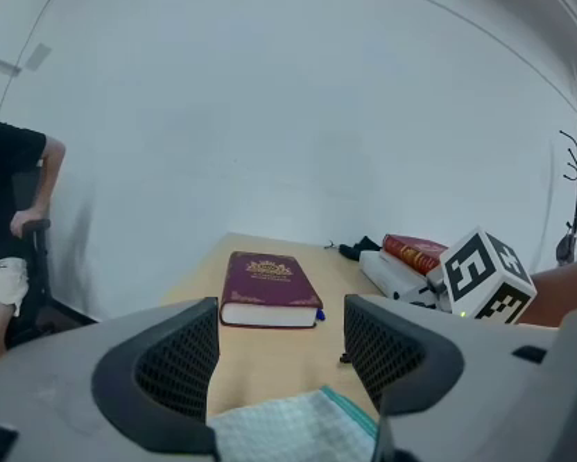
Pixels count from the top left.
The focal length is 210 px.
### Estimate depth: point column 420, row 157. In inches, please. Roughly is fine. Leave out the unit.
31

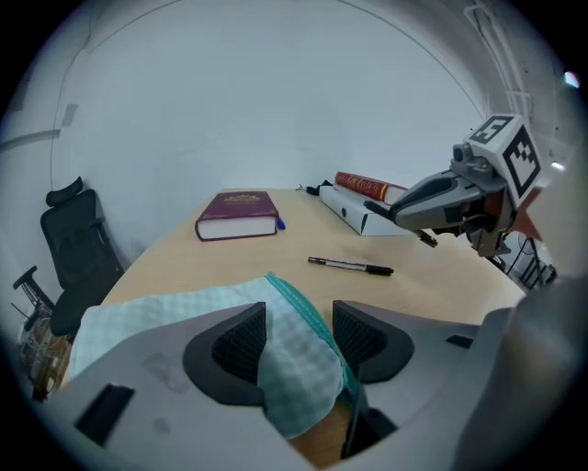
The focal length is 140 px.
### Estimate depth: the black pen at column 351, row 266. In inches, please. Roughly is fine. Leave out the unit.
8

